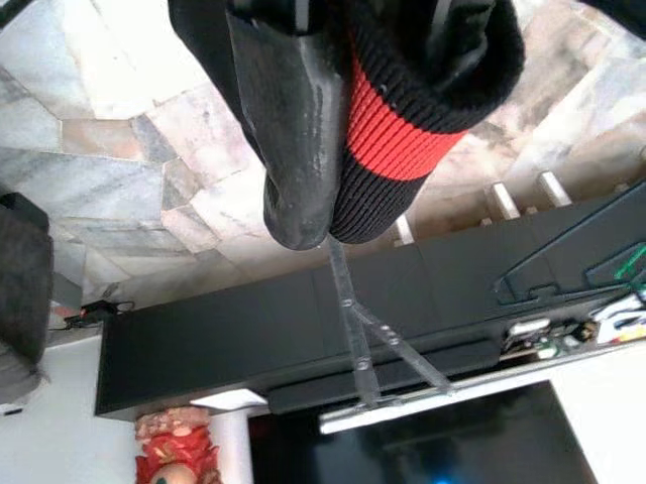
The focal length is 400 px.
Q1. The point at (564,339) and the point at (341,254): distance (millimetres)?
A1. Around 1158 mm

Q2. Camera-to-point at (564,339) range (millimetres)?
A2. Around 1403 mm

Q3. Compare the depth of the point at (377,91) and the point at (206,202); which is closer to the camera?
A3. The point at (377,91)

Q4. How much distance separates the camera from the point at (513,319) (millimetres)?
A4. Around 1148 mm

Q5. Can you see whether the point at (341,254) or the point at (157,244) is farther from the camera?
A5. The point at (157,244)

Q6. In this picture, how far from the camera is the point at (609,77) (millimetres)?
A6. Around 1157 mm

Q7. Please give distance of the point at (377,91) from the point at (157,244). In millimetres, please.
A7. Around 1465 mm

